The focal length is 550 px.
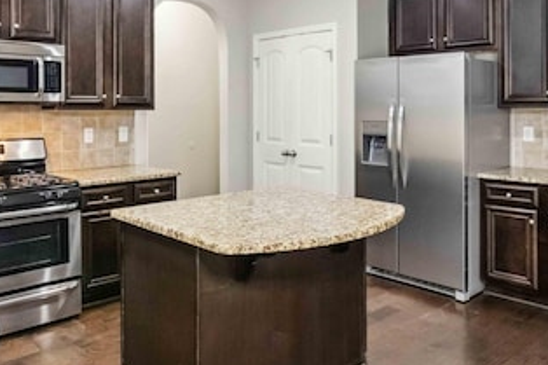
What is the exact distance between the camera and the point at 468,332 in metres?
3.73

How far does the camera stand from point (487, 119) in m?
4.33

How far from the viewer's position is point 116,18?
157 inches

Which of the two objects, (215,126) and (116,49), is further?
(215,126)

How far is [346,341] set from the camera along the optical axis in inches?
117

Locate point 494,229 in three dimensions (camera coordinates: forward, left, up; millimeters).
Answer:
(4300, -1601, -320)

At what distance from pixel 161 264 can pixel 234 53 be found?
3.45 metres

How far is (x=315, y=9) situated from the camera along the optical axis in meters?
4.92

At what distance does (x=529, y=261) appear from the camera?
4.15 metres

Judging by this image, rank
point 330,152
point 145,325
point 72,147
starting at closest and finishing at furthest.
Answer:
point 145,325 → point 72,147 → point 330,152

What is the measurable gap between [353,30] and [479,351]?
261cm

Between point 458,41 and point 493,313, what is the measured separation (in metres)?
2.09

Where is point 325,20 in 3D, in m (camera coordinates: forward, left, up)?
(4.84, -0.45, 1.46)

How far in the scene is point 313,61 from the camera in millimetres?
4996

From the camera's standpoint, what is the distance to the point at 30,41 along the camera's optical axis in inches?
137

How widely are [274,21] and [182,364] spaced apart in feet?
12.3

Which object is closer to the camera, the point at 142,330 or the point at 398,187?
the point at 142,330

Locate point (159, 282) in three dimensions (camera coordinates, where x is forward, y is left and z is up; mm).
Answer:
(2434, 509, -427)

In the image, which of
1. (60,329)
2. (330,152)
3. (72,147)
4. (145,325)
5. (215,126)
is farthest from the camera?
(215,126)

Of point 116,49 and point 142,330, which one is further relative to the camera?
point 116,49

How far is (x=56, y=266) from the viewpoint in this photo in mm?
3529

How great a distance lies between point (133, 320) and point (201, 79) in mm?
4456

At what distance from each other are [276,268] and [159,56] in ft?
14.2
